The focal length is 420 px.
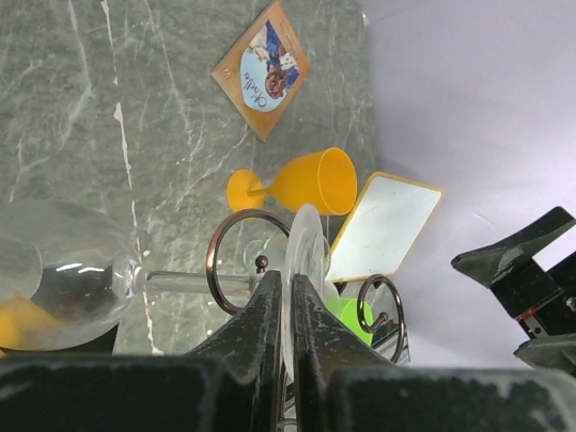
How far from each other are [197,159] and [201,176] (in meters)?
0.02

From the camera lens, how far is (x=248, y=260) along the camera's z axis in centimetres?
61.9

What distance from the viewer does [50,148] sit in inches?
16.57

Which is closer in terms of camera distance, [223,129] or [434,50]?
[223,129]

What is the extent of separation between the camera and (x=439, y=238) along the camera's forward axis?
0.90 meters

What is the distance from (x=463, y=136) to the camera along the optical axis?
0.85 meters

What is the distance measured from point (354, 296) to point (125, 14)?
61.2cm

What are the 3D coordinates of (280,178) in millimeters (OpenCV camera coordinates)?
(-10, -48, 539)

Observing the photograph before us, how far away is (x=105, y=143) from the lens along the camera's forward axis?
0.46 meters

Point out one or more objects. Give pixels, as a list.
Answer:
- wine glass (42,285)

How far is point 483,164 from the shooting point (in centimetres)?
83.1

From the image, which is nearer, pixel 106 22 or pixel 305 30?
pixel 106 22

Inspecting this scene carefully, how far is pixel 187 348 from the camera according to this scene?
0.53 metres

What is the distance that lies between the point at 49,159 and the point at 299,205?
0.28m

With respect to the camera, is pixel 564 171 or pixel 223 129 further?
pixel 564 171

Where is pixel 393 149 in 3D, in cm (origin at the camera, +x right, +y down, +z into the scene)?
(24.1, -15.1, 95.4)

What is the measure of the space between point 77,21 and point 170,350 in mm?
388

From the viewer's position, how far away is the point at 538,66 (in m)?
0.76
